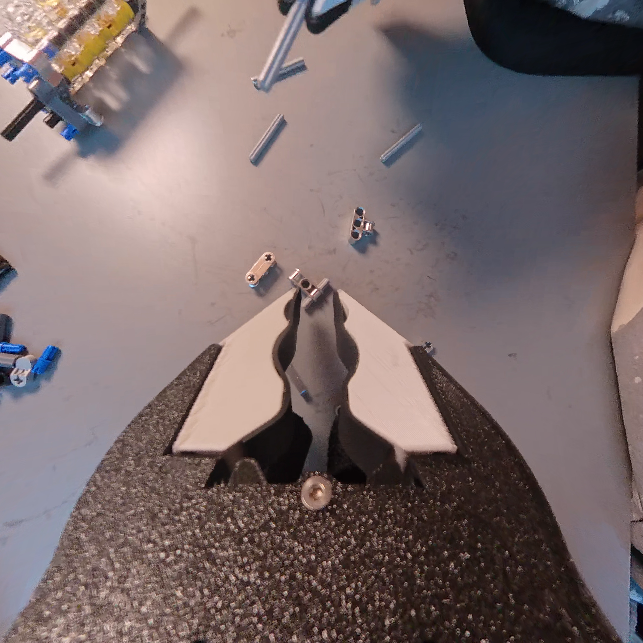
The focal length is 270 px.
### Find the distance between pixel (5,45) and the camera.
13.4cm

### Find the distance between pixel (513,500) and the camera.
5.5cm

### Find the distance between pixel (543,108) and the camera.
20.6cm

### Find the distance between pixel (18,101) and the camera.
16.6cm

